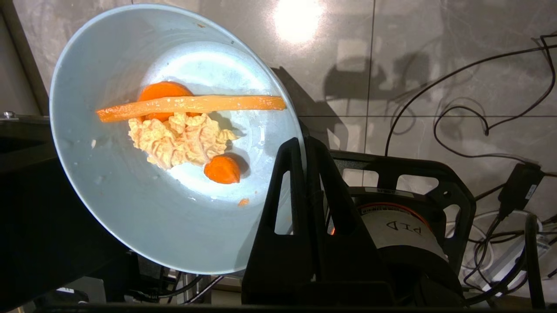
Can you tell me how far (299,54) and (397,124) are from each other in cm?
31.9

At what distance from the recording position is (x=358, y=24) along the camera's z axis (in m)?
0.67

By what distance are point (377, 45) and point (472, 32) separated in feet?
0.69

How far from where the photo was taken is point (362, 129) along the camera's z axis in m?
0.76

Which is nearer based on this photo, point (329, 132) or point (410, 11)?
point (410, 11)

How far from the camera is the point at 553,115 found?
0.66m

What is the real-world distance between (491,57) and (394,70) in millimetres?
214

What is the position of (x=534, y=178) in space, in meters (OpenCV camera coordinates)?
(0.654, 0.050, 0.699)

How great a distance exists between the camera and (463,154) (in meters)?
0.74

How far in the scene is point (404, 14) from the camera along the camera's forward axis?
0.64m

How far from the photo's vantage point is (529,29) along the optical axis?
1.997 feet

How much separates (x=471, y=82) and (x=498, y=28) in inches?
4.87

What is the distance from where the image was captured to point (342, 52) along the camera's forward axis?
0.70 m

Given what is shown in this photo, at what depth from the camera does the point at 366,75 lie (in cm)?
70.8

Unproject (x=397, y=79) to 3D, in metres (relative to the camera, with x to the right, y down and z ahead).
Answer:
(0.301, -0.198, 0.697)

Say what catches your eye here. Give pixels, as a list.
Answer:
- scraps [182,135]
- dish [108,183]
